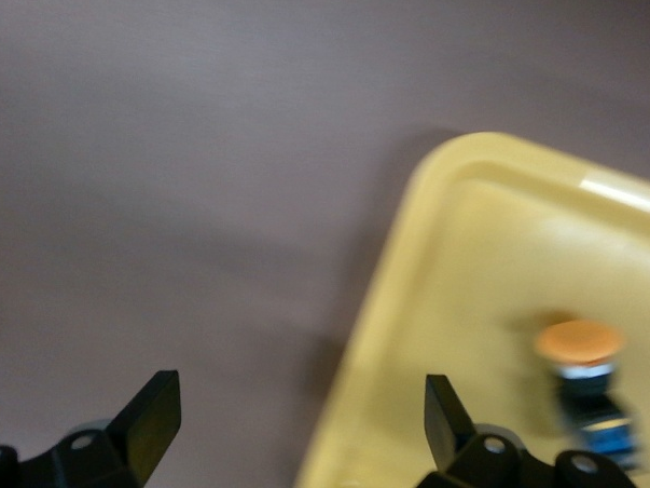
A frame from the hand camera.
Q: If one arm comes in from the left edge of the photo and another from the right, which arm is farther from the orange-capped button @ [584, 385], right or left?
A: Left.
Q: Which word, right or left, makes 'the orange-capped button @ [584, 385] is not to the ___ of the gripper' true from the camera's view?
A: Left.
